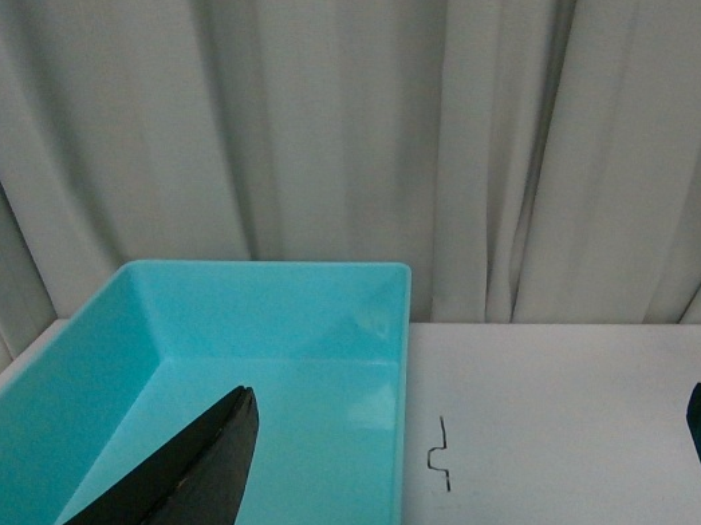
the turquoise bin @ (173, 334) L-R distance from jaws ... 228 millimeters to the left
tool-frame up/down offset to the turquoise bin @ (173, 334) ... 216 millimeters down
